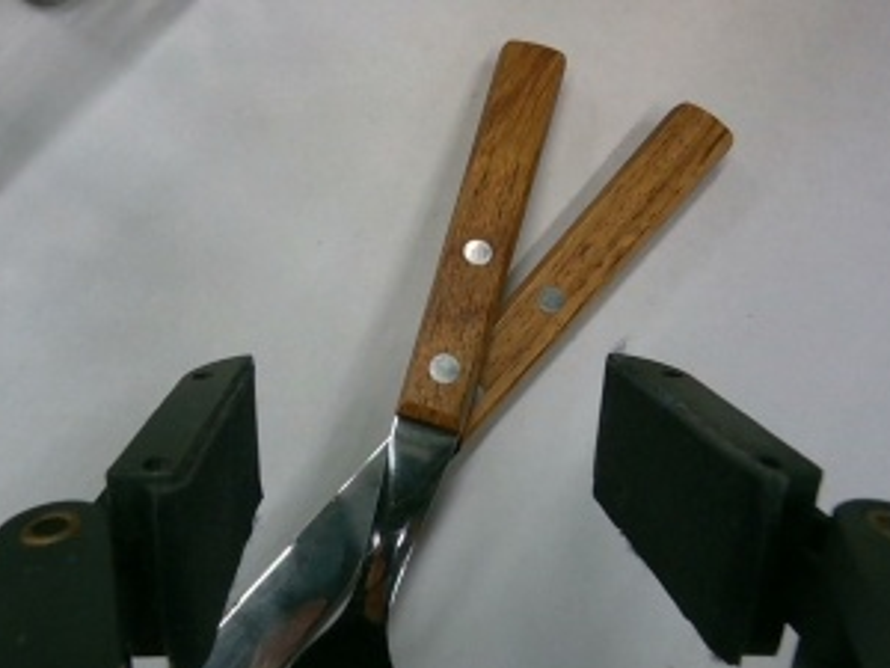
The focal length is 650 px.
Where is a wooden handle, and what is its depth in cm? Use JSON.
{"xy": [461, 310], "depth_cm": 12.9}
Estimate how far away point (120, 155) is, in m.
0.156
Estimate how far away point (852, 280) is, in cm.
15.2
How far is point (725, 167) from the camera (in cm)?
15.8
